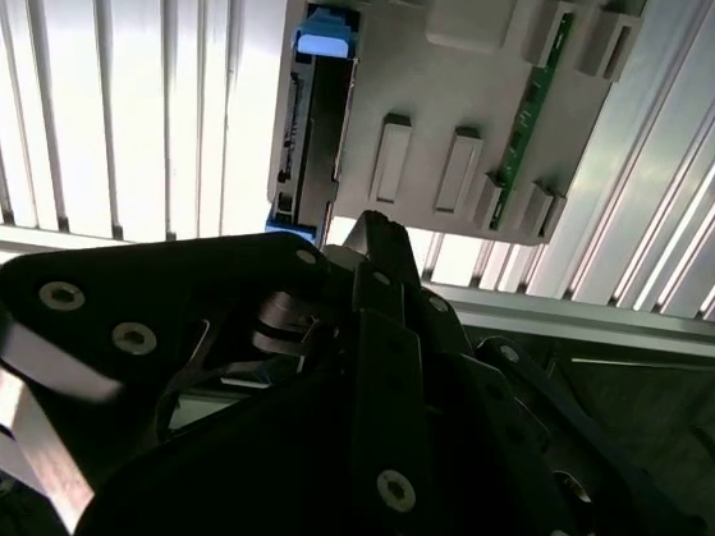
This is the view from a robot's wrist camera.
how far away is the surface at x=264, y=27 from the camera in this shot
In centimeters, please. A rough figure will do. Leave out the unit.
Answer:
31
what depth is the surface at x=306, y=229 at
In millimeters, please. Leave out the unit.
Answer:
204
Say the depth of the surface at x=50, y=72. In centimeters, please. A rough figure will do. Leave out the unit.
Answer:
32
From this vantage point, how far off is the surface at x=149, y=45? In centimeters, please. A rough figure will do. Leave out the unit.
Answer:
31
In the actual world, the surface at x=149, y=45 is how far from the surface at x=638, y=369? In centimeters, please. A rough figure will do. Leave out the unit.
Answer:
160
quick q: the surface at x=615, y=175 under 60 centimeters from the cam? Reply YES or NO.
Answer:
YES
